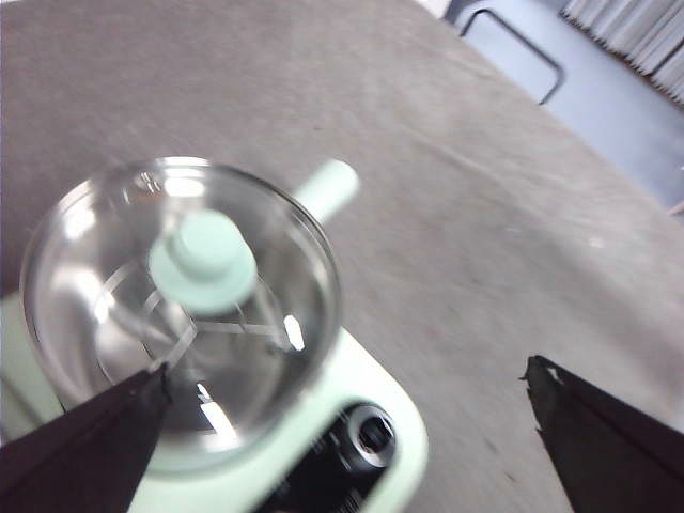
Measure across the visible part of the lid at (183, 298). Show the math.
True size ≈ 15.2 cm
Edge pixels: (32, 242), (326, 352)
Size in pixels = √((326 − 32)² + (352 − 242)²) = 314 px
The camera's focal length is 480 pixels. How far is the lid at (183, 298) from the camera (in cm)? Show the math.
Depth = focal length × true size / size in pixels = 480 × 15.2 / 314 = 23.2 cm
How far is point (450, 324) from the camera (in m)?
0.476
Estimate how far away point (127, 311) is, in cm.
25.0
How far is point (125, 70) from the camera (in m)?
0.497
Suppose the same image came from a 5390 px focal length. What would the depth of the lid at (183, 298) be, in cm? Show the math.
Depth = focal length × true size / size in pixels = 5390 × 15.2 / 314 = 260.9 cm
